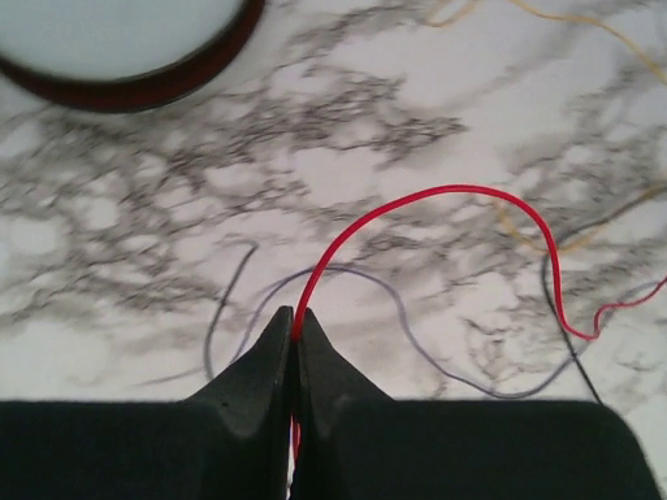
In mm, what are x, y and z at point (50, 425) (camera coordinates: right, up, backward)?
(-18, -11, -31)

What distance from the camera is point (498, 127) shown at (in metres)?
0.37

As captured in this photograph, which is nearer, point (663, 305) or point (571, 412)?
point (571, 412)

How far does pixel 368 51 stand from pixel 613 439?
14.12 inches

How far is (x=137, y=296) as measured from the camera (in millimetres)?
320

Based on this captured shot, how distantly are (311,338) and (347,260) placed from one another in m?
0.23

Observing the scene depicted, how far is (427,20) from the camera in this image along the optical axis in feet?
1.20

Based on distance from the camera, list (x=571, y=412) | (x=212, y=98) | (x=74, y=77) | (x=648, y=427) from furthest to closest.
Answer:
(x=648, y=427), (x=212, y=98), (x=74, y=77), (x=571, y=412)

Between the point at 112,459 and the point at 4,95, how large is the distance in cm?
37.0

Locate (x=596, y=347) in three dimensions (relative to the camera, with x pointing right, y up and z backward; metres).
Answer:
(0.181, -0.068, -0.362)

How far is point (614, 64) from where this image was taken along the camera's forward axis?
1.263ft

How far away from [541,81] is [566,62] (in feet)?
0.08

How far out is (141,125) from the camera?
0.33m

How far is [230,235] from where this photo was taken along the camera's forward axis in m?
0.33

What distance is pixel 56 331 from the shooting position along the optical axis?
0.31 meters

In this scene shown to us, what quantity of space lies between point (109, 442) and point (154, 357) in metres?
0.31

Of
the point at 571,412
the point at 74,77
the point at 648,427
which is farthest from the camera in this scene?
the point at 648,427

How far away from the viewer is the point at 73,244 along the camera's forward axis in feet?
1.04

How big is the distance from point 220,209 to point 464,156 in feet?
0.57

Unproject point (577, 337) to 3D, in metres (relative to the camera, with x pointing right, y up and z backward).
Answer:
(0.168, -0.060, -0.361)

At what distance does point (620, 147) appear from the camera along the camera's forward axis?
379mm

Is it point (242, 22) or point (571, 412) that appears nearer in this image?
point (571, 412)

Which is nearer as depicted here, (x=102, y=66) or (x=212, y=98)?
(x=102, y=66)
